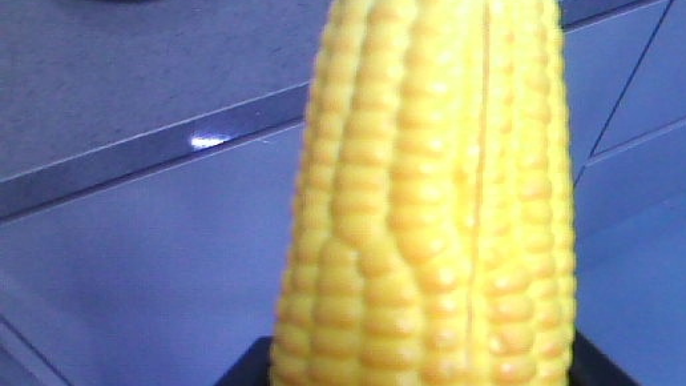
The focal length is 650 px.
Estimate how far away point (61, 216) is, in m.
0.574
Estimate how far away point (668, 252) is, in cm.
159.3
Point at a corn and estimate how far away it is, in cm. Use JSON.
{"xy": [423, 329], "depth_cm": 8.4}
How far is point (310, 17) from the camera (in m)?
0.642
